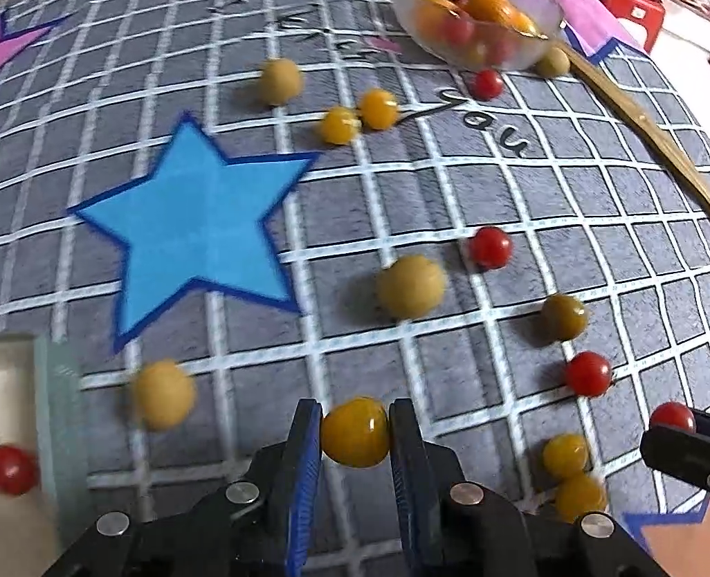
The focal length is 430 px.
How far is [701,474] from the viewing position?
0.330 feet

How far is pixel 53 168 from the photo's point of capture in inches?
7.71

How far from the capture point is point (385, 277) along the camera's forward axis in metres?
0.170

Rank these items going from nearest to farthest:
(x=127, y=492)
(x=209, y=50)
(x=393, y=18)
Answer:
(x=127, y=492)
(x=209, y=50)
(x=393, y=18)

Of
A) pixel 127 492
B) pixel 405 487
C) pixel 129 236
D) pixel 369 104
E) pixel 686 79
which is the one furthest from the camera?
pixel 686 79

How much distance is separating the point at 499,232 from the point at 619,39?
12.43 inches

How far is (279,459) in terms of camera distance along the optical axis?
0.301ft

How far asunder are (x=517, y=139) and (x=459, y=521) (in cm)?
22.5

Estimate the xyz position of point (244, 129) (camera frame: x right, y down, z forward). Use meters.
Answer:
(-0.060, -0.087, 0.215)

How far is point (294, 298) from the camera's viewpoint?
0.590ft

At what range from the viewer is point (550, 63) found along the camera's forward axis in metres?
0.251

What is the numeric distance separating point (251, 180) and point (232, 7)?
0.180 m

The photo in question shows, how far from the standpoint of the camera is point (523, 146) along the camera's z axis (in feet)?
0.763

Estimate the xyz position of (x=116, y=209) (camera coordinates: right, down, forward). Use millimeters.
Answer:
(-120, -41, 189)

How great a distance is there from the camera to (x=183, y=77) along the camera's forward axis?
8.99 inches

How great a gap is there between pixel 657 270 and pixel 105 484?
0.304 m

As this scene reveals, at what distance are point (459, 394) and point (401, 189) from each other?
0.335 feet

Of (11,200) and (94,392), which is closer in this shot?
(94,392)

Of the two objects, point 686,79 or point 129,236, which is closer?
point 129,236

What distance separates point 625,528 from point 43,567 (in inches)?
10.44

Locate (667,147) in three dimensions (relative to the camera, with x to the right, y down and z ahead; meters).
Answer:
(0.235, -0.108, 0.246)

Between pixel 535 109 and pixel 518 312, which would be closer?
pixel 518 312

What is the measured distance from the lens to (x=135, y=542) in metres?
0.061
